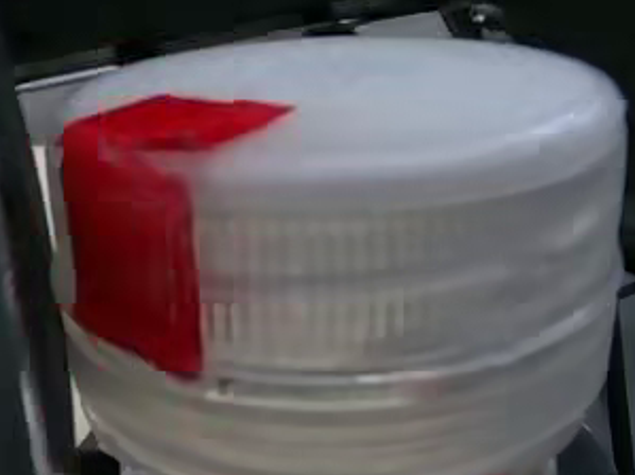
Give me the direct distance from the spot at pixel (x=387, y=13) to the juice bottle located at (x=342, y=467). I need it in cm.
It's about 6.9 cm.

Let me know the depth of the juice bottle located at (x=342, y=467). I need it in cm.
It's roughly 5.3 cm from the lens.

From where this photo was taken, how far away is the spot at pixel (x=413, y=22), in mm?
Looks like 110 mm.

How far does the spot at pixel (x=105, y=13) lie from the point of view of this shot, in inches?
I'd say 3.9 in.

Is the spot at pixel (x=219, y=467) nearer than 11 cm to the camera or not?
yes

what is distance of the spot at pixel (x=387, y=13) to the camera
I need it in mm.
Looks like 108 mm.

